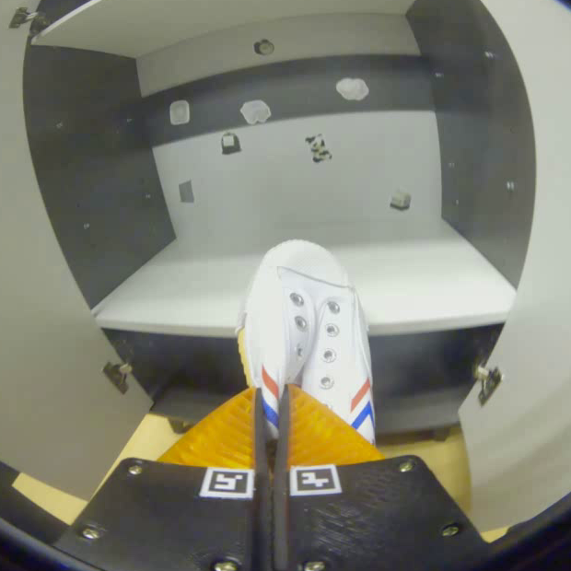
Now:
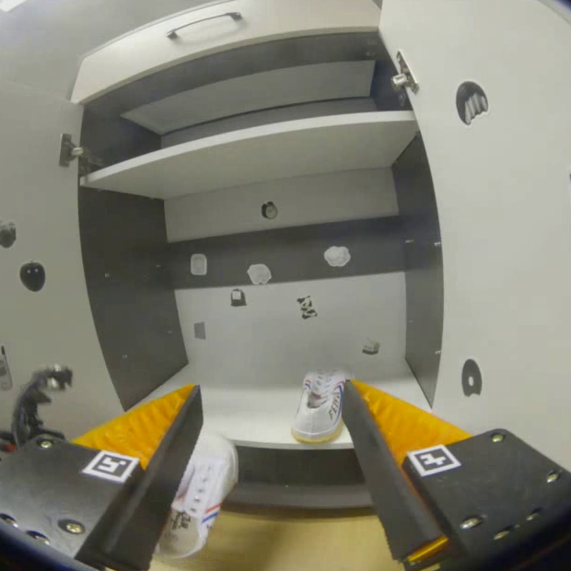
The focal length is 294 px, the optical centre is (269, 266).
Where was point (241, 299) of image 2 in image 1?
[235, 145]
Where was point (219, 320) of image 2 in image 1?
[209, 176]
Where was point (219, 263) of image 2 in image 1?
[205, 107]
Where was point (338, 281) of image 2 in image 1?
[355, 116]
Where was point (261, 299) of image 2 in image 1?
[259, 142]
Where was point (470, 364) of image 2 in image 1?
out of view
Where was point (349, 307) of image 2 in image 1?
[374, 150]
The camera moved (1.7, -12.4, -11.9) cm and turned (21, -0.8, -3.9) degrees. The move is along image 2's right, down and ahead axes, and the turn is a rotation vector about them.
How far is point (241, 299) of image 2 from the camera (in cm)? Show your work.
Same point in image 1: (235, 145)
Lens distortion: too large to triangulate
Estimated depth: about 59.7 cm
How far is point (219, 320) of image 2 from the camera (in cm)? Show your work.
Same point in image 1: (209, 176)
Lens distortion: too large to triangulate
Estimated depth: about 61.0 cm
